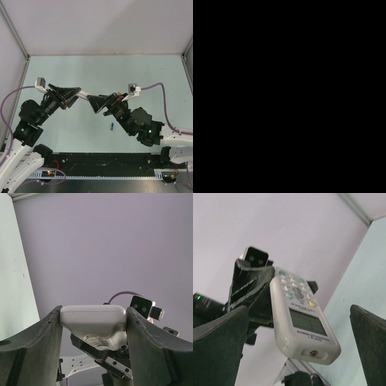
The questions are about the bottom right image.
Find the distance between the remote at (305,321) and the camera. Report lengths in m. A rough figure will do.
0.12 m

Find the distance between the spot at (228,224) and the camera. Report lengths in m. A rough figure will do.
0.64 m

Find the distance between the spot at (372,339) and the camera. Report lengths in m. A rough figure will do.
0.10 m

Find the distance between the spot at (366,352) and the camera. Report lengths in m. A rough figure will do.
0.11 m

